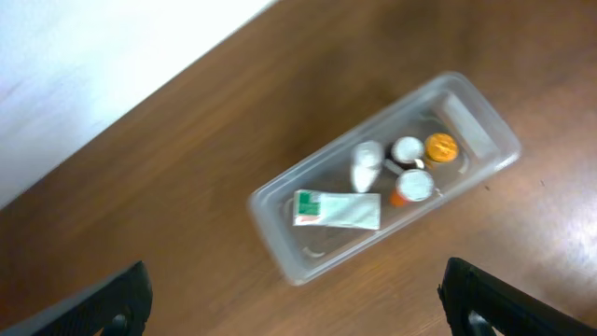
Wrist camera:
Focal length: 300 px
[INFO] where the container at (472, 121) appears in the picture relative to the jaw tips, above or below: above
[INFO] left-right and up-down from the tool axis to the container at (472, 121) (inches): right: 9 and down: 2
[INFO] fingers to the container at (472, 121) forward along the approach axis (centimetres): 32
